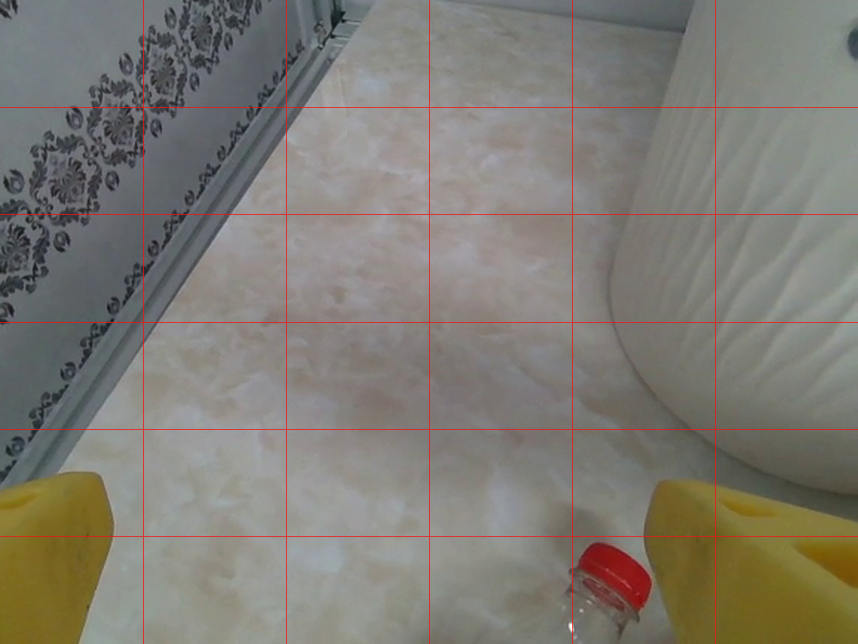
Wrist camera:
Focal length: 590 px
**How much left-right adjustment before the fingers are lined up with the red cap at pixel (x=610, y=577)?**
101 mm right to line up with the red cap at pixel (x=610, y=577).

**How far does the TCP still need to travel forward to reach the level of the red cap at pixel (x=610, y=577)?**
102 mm in the pointing direction.

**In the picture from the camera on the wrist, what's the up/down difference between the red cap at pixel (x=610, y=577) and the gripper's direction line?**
148 mm down relative to the gripper axis.

